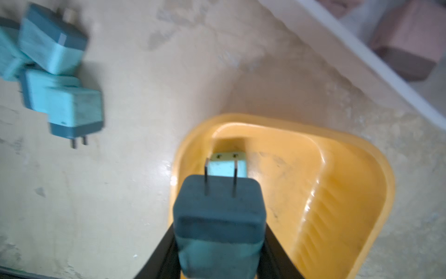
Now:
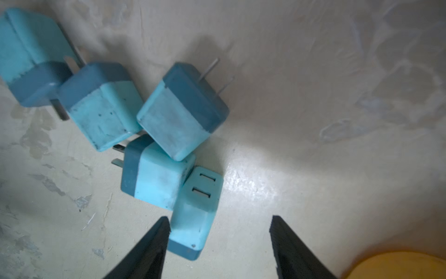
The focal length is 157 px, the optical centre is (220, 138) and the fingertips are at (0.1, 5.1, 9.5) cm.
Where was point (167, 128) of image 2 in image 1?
[36, 47]
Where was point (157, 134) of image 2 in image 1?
[33, 54]
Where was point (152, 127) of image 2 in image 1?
[28, 50]
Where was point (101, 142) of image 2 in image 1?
[2, 70]
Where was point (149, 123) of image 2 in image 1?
[26, 47]
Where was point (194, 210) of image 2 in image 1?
[56, 93]
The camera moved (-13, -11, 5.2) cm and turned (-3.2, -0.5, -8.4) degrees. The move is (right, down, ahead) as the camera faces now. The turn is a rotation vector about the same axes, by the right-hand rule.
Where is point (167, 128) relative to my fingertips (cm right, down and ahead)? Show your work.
Same point in image 1: (36, 47)
Lens distortion: small
With the camera's turn undone = (36, 47) rotated by (3.2, 0.5, 8.4) degrees = (48, 9)
Parallax in x = 48 − 167 = -119 px
Pixels from centre = 48 − 220 = -172 px
Depth = (focal length × move right − pixels from centre × move ahead) ÷ parallax = (157 × (-13) − (-172) × 5.2) ÷ (-119) = (-2041 − (-894.4)) ÷ (-119) = -1146.6 ÷ (-119) = 9.6 cm
Right of the camera = (x − centre x) × depth ÷ focal length = (167 − 220) × 9.6 ÷ 157 = -3.2 cm
Down from the camera = (y − centre y) × depth ÷ focal length = (128 − 138) × 9.6 ÷ 157 = -0.6 cm
Offset = (right, down, depth) − fingertips = (-3.2, -0.6, 9.6) − (0.1, 5.1, 9.5) = (-3.3, -5.7, 0.1) cm
If I closed now, would that point be between the fingertips? no
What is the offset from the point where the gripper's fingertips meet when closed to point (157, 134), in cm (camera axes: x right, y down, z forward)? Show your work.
Same point in image 1: (33, 54)
Lens distortion: small
With the camera's turn undone = (33, 54) rotated by (3.2, 0.5, 8.4) degrees = (45, 16)
Parallax in y = 16 − 134 = -118 px
Pixels from centre = 16 − 138 = -122 px
Depth = (focal length × move down − pixels from centre × move ahead) ÷ parallax = (157 × (-11) − (-122) × 5.2) ÷ (-118) = (-1727 − (-634.4)) ÷ (-118) = -1092.6 ÷ (-118) = 9.3 cm
Right of the camera = (x − centre x) × depth ÷ focal length = (157 − 220) × 9.3 ÷ 157 = -3.7 cm
Down from the camera = (y − centre y) × depth ÷ focal length = (134 − 138) × 9.3 ÷ 157 = -0.2 cm
Offset = (right, down, depth) − fingertips = (-3.7, -0.2, 9.3) − (0.1, 5.1, 9.5) = (-3.8, -5.3, -0.2) cm
If I closed now, would that point be between the fingertips? no
